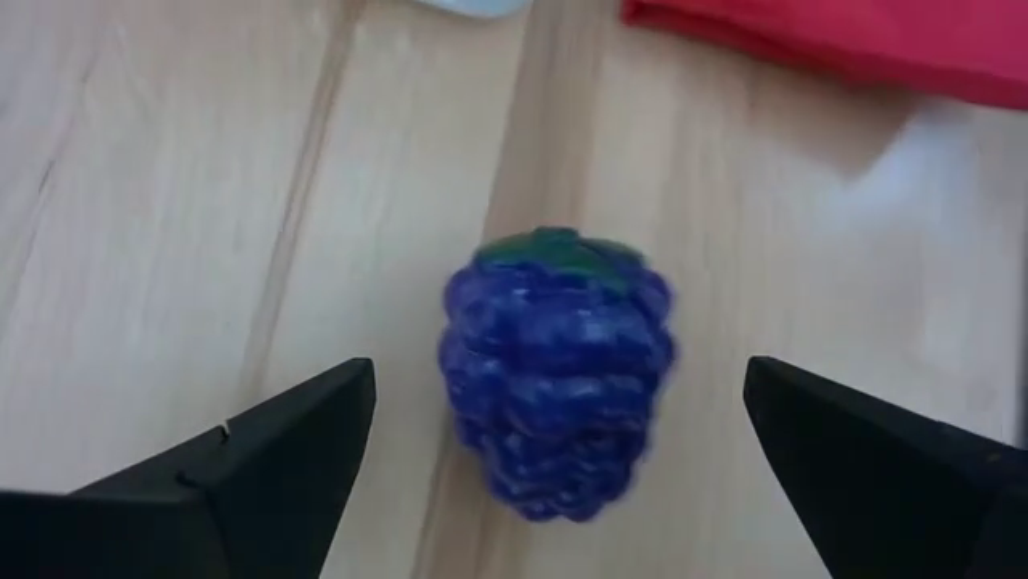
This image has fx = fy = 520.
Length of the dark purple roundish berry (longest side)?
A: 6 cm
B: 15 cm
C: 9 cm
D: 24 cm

A

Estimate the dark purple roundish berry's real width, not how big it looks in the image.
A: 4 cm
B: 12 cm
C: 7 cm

A

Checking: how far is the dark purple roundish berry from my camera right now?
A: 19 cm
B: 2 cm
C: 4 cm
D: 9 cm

D

